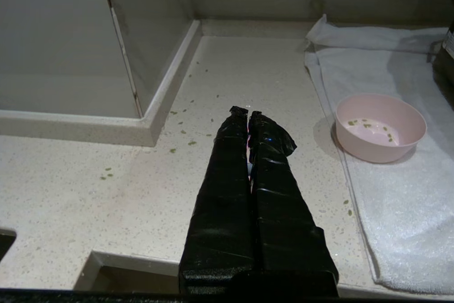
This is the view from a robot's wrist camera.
**Can I get the width of the pale pink bowl at (381,125) in millimeters?**
121 millimetres

**Guess how far the pale pink bowl at (381,125) is from the lens. [millimeters]**
467 millimetres

